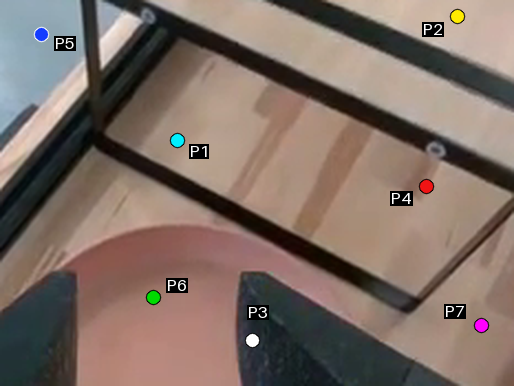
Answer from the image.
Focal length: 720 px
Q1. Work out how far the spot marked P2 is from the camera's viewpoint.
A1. The depth is 32.4 cm.

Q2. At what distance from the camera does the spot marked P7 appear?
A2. Maybe 41.7 cm.

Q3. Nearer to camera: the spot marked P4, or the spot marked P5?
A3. The spot marked P4 is the nearer one.

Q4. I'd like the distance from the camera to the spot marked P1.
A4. Around 44.7 cm.

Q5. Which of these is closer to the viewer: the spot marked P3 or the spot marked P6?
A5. The spot marked P3 is the nearer one.

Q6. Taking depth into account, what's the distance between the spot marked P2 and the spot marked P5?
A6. Looks like 144.9 cm.

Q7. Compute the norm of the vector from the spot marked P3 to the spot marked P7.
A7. Around 34.3 cm, point to point.

